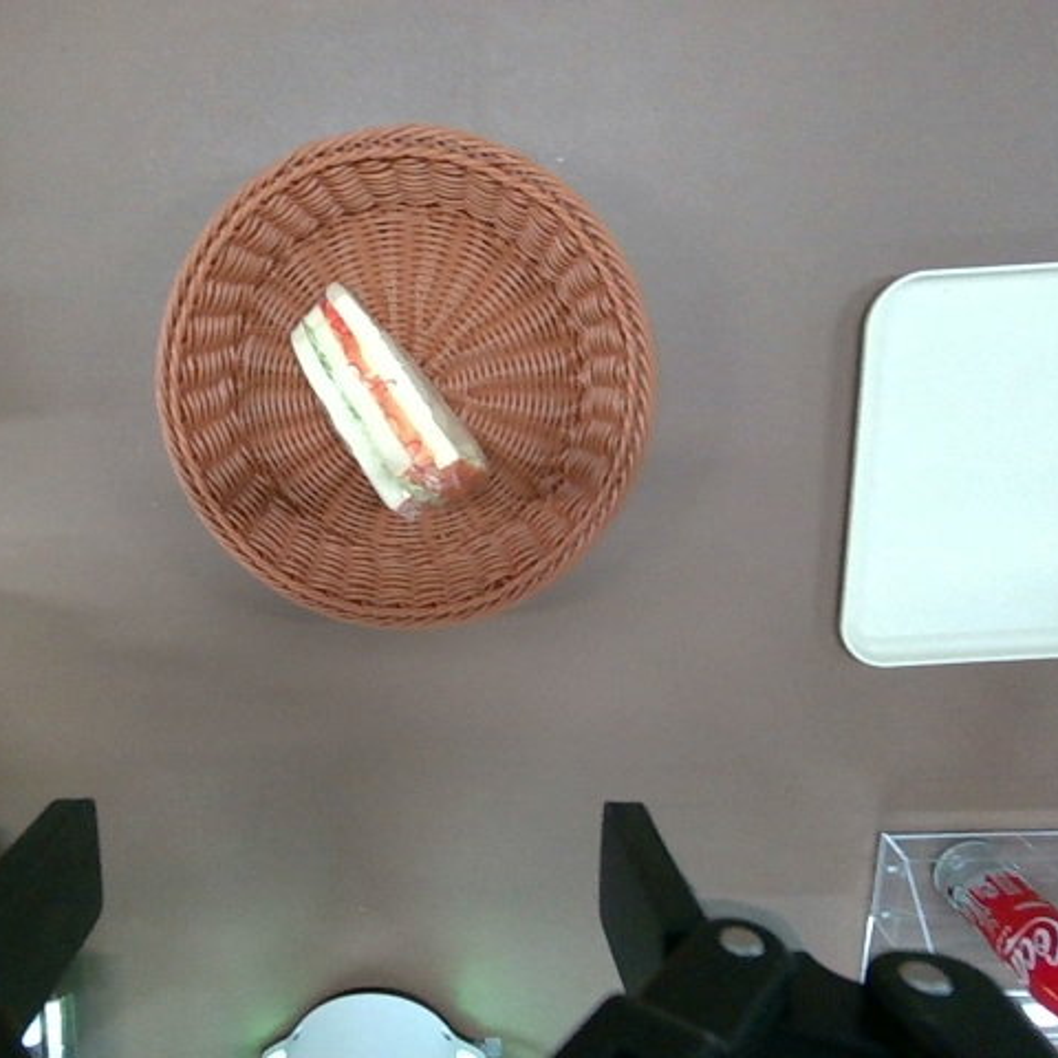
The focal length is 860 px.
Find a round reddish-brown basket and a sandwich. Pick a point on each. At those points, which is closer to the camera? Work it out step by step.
Round reddish-brown basket: pixel (206, 441), depth ≈ 52.9 cm
Sandwich: pixel (386, 400), depth ≈ 46.0 cm
Depths: 46.0 < 52.9
Answer: sandwich
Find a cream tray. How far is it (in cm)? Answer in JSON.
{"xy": [999, 463], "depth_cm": 56.0}
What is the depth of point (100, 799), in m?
0.65
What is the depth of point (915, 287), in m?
0.53
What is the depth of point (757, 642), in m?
0.60
